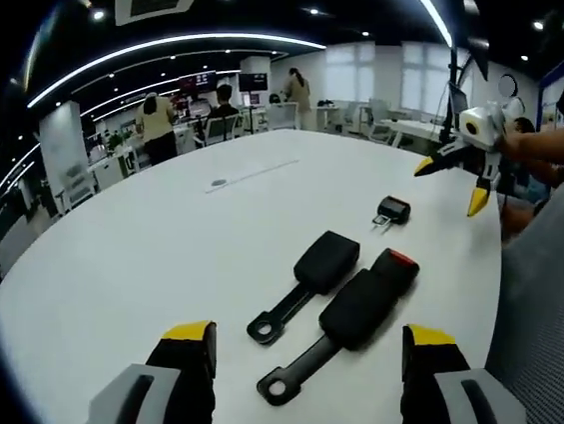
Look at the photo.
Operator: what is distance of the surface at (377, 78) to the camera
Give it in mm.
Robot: 3684 mm
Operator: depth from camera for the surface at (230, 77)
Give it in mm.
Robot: 5303 mm
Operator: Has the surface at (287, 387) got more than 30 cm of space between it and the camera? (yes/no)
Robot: No
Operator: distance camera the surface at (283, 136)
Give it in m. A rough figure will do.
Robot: 0.92 m
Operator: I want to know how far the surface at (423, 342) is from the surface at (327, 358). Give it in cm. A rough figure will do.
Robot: 11 cm
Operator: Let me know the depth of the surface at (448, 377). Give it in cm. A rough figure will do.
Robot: 4 cm
